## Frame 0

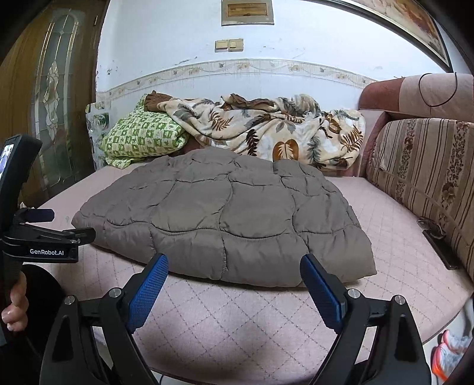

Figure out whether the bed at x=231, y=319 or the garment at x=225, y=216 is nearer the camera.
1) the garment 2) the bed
2
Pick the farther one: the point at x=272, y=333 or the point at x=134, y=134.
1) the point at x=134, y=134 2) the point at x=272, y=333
1
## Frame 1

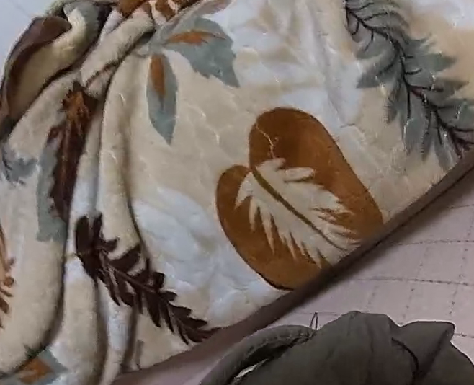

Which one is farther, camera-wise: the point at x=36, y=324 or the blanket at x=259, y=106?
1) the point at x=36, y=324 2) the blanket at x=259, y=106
1
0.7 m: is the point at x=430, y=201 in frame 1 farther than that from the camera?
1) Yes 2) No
2
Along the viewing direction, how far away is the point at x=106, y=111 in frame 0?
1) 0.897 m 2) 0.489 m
1
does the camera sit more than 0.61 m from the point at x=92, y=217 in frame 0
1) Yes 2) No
2
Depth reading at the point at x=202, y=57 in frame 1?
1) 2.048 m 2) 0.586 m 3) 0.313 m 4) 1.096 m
3
